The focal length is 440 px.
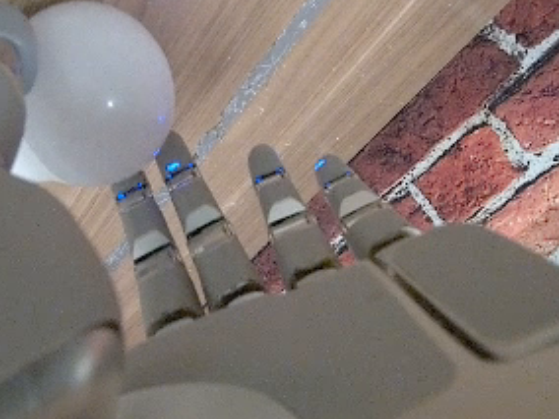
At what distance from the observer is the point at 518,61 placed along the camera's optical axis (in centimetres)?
43.1

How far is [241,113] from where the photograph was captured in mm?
279

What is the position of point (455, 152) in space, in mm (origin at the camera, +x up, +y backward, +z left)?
(53, -461, -170)

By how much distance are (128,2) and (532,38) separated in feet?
1.290

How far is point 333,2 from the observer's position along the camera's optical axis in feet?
0.822

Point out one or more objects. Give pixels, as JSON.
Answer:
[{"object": "white globe", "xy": [105, 91]}]

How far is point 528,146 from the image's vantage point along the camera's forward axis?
43.3 centimetres

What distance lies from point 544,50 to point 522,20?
32 mm

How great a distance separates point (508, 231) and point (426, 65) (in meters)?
0.162

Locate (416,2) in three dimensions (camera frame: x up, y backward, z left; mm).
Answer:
(132, -316, -92)

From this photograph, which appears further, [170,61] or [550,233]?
[550,233]

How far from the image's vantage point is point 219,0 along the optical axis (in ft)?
0.631

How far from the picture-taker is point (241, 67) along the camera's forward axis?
0.789 feet

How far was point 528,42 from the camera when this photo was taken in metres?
0.427

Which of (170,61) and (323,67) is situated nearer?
(170,61)

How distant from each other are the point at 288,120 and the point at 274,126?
0.51 inches

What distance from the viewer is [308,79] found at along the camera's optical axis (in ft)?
0.982
